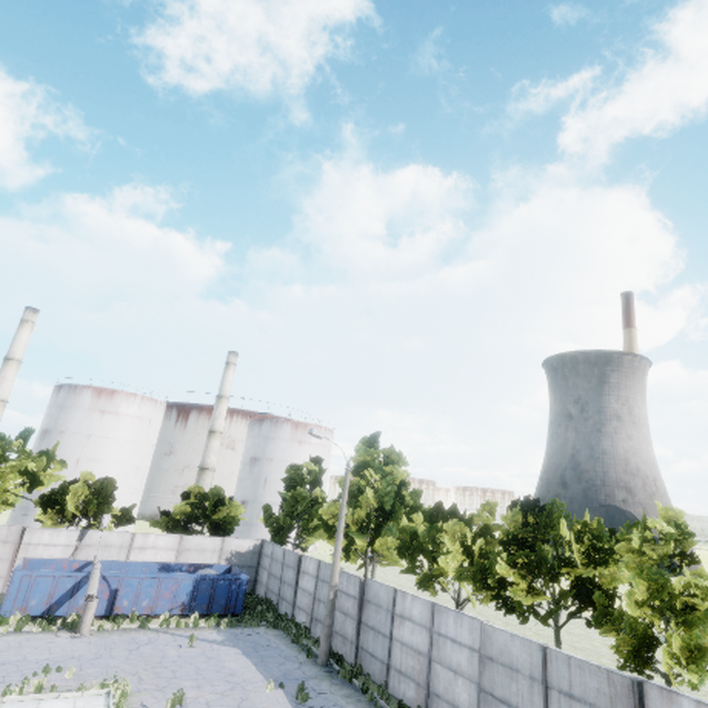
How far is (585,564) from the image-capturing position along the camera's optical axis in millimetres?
18982

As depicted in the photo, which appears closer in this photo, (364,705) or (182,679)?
(364,705)

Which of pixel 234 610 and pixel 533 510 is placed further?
pixel 234 610

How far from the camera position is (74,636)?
25.1m

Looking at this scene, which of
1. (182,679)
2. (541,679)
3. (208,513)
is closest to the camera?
(541,679)

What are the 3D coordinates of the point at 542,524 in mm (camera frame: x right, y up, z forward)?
(8090, -7198, 20541)

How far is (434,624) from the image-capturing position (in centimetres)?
1882

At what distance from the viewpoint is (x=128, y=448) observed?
64.8m

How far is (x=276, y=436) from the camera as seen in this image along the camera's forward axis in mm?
72880

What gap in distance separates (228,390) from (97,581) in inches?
1737

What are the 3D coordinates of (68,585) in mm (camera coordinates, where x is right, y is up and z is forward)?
(-14471, -11899, 28153)

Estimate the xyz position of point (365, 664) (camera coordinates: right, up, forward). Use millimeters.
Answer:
(695, -13558, 22558)

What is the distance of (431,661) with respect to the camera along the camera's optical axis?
18534 millimetres

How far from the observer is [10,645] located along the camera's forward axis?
23.5 meters

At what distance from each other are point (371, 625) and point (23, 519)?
2085 inches

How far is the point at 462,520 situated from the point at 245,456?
55053mm

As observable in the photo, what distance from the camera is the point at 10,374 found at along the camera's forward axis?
2445 inches

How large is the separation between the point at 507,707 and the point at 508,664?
112 centimetres

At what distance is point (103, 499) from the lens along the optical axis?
126 feet

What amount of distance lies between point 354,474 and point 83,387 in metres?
46.6

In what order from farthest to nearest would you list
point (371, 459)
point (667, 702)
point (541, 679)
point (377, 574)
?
point (377, 574) → point (371, 459) → point (541, 679) → point (667, 702)

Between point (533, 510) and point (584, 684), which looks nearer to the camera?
point (584, 684)

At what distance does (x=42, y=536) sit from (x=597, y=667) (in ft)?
110
